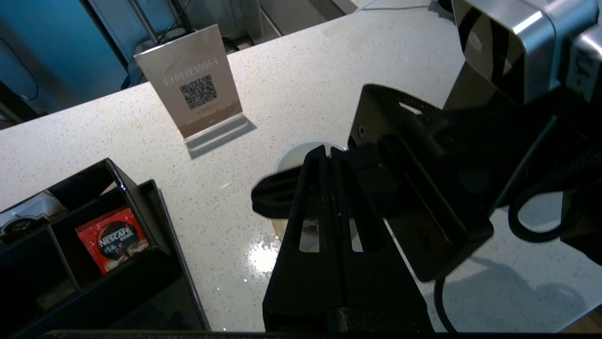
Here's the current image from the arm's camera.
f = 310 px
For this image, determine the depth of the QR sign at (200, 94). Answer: 42.6 centimetres.
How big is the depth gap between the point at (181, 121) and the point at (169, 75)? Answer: 6.3 centimetres.
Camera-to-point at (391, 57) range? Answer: 56.7 centimetres.
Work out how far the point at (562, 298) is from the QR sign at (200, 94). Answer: 51.0 centimetres.
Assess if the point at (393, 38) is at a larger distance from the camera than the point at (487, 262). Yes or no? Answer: Yes.
